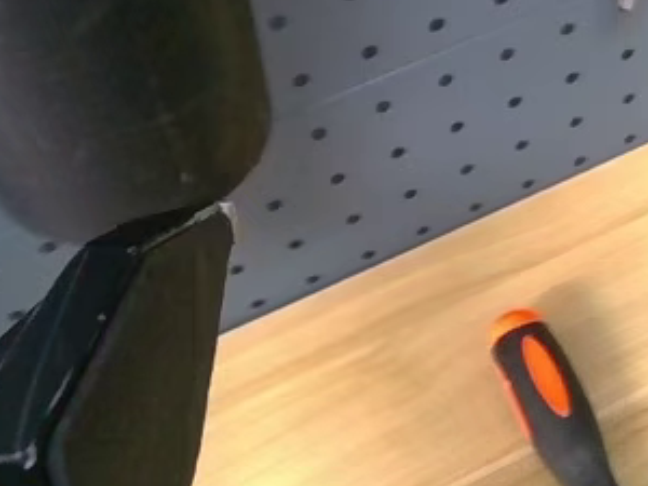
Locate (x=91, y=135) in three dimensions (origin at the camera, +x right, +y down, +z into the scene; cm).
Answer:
(-4.4, -2.1, 16.9)

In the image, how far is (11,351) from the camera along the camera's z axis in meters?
0.076

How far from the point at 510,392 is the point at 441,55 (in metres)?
0.121

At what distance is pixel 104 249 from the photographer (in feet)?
0.284

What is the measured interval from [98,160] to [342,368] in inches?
7.15

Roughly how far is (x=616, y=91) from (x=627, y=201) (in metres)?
0.045

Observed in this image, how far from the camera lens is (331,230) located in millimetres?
336

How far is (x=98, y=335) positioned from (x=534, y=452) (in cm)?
24.1

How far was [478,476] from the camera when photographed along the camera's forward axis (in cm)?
29.3

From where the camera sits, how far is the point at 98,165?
0.175m

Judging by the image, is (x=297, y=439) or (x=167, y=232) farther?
(x=297, y=439)

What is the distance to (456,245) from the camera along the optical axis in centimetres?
34.8

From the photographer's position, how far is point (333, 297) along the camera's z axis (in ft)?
1.165

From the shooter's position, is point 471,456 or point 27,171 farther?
point 471,456

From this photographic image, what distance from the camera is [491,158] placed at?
32.8 centimetres

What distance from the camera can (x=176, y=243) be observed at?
91 millimetres

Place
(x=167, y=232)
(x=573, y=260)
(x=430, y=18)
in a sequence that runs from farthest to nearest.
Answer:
1. (x=573, y=260)
2. (x=430, y=18)
3. (x=167, y=232)

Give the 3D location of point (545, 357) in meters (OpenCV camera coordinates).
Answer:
(0.077, 0.040, 0.292)

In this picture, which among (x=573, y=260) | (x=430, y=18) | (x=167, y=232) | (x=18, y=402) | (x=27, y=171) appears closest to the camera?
(x=18, y=402)

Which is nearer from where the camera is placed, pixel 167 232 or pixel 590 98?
pixel 167 232

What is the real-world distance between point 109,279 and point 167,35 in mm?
93

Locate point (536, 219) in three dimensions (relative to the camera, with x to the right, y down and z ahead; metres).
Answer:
(0.087, -0.009, 0.340)

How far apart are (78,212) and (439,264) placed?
0.621 feet
